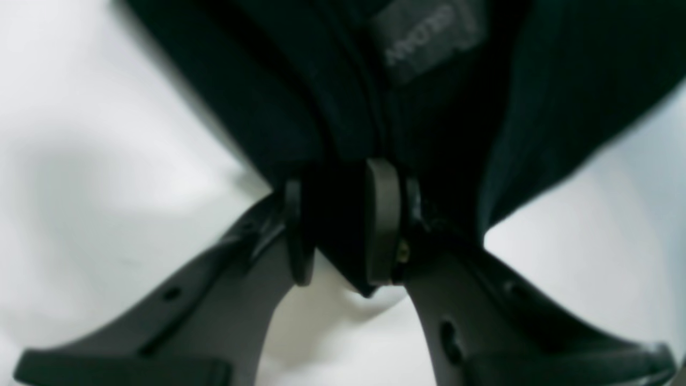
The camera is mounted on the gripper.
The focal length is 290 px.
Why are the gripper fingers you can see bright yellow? They aren't yellow; they're dark, nearly black.
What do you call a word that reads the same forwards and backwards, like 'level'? A word like that is called a palindrome.
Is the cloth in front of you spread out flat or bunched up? It is bunched up, with folds running through it.
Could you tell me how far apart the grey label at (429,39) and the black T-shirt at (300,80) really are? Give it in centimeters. 5.5 cm
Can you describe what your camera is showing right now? A piece of very dark fabric fills much of the upper part of the view, with a small greyish label on it. My two dark gripper fingers reach in from the bottom, on either side of part of the fabric. The surface behind is pale, and the picture is rather blurry.
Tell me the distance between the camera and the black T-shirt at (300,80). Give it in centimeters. 11.1 cm
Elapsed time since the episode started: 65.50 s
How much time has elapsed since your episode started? 65.50 seconds.
